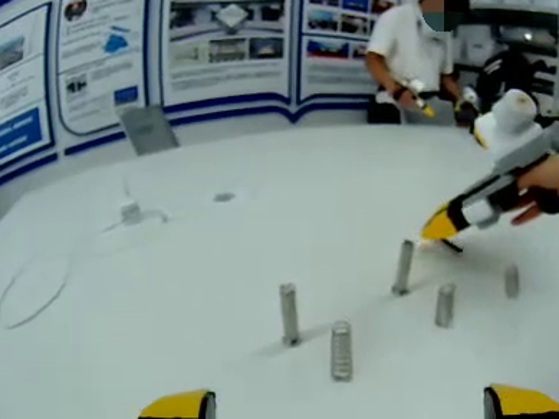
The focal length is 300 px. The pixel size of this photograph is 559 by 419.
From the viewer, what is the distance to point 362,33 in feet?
7.40

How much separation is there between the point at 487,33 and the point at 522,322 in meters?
3.29

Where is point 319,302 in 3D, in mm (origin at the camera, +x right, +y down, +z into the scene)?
(38, 90, 284)

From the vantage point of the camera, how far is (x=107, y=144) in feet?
6.28

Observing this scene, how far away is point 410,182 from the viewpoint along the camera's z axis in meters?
0.58

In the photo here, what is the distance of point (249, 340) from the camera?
0.803 feet

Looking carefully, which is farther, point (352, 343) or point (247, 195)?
point (247, 195)

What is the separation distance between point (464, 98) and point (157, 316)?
1.69 m

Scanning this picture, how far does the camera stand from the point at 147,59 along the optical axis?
1790 mm

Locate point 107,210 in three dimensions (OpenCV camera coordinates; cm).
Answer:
(-36.3, -1.0, 56.5)

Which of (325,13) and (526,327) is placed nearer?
(526,327)

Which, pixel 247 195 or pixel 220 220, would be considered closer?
pixel 220 220

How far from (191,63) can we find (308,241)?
199.7 centimetres

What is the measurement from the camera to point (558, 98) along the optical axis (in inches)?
51.37

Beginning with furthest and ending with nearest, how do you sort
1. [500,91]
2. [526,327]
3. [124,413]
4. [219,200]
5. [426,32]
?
[500,91] → [426,32] → [219,200] → [526,327] → [124,413]

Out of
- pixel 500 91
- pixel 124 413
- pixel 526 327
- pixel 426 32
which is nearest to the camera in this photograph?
pixel 124 413

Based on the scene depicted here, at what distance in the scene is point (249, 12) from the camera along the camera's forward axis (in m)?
1.90

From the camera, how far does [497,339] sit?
203mm

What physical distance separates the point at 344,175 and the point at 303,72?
1.92 metres

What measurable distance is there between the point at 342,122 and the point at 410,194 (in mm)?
2208

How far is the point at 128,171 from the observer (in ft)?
2.74

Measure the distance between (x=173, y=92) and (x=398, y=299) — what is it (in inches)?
83.61

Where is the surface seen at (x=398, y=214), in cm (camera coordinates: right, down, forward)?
(18.4, 0.6, 44.6)
